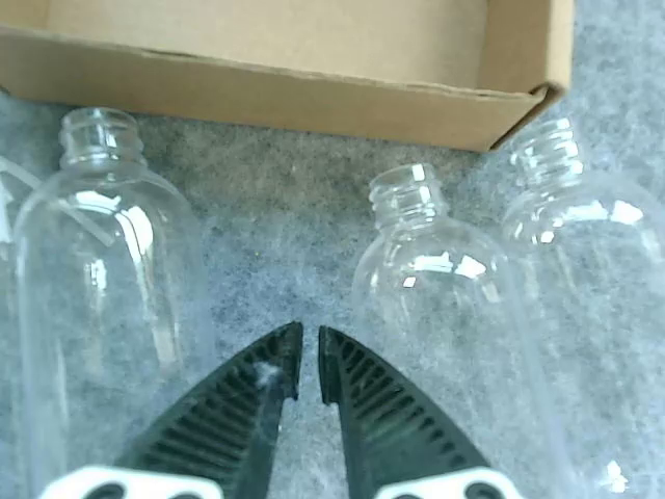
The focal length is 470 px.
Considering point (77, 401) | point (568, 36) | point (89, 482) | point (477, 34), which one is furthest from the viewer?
point (477, 34)

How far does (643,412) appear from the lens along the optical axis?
5.46 inches

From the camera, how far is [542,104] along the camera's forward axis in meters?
0.12

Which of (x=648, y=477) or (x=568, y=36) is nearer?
(x=568, y=36)

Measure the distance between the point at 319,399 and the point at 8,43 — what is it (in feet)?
0.39

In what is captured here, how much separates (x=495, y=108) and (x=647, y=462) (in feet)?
0.37

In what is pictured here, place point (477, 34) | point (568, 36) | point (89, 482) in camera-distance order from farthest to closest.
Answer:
point (477, 34) > point (568, 36) > point (89, 482)

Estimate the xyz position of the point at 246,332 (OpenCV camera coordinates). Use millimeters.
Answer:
(-28, 24, 136)

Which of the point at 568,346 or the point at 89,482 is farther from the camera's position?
the point at 568,346

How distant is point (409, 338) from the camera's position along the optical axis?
0.455ft

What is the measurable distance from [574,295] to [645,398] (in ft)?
0.12

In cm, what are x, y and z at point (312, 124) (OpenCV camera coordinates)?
(-1.0, -3.7, 14.0)

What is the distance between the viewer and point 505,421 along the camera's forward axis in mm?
136

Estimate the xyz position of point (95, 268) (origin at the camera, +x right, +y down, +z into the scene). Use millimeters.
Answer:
(-72, 5, 136)

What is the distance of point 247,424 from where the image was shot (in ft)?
0.29

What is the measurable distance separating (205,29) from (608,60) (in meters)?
0.13

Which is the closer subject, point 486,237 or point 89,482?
point 89,482

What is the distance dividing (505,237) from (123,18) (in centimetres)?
13.9

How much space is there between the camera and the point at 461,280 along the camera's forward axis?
14.2 cm

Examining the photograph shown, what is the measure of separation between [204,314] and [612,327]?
0.12 metres

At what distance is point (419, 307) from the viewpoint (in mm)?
140

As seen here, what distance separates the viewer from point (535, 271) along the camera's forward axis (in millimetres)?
144

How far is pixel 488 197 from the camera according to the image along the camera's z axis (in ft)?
0.48
